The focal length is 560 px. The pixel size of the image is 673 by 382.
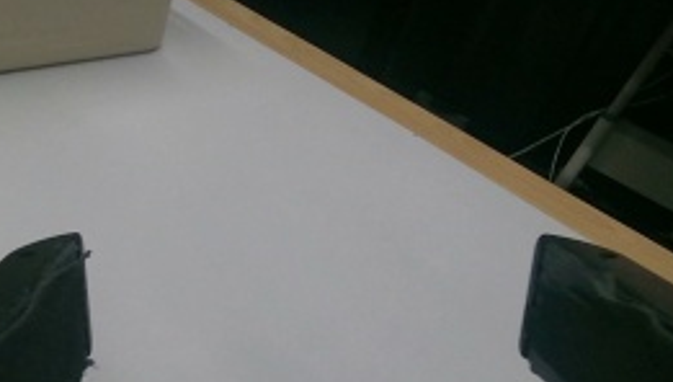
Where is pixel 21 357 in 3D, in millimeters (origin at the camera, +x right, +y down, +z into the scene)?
(-40, 21, 66)

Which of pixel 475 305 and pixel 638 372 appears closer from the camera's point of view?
pixel 638 372

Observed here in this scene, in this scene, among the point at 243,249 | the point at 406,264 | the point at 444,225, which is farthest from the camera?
the point at 444,225

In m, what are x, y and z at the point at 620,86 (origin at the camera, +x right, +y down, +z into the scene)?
(0.744, -0.274, 1.629)

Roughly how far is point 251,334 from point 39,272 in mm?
163

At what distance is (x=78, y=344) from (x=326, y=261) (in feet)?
0.674

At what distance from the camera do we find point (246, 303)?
0.246 metres

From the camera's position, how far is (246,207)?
0.301m

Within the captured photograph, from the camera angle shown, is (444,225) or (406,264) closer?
(406,264)

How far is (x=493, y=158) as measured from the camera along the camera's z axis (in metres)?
0.497

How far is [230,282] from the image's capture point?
25.2 cm

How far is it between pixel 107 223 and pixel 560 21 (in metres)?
1.631

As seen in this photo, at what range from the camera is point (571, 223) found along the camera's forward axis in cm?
44.5

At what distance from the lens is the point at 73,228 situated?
24.5 centimetres

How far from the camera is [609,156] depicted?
5.278 feet

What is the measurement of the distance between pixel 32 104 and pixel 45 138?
36 millimetres

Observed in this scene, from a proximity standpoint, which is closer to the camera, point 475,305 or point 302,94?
point 475,305

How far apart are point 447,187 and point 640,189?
4.617 feet

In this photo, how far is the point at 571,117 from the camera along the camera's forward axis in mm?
1758

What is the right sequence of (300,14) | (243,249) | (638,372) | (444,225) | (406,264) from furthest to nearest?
(300,14) > (444,225) > (406,264) > (243,249) > (638,372)

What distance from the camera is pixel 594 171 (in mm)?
1658

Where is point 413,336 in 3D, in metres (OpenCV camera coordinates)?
(0.035, 0.068, 0.264)

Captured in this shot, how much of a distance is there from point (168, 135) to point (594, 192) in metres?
1.749
